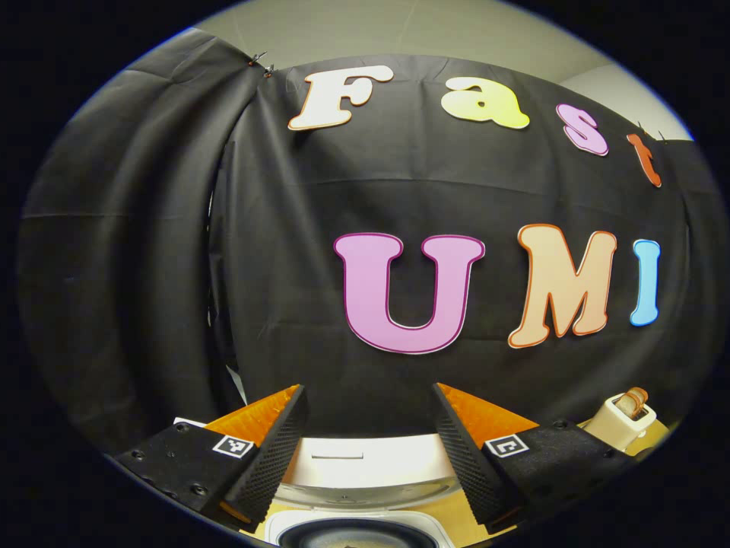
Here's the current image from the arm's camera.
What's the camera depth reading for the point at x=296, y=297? It's roughly 19.4 inches from the lens.
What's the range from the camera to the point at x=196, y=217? Somewhere near 17.0 inches.
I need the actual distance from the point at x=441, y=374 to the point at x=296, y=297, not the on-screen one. About 13.9 inches, straight-line.
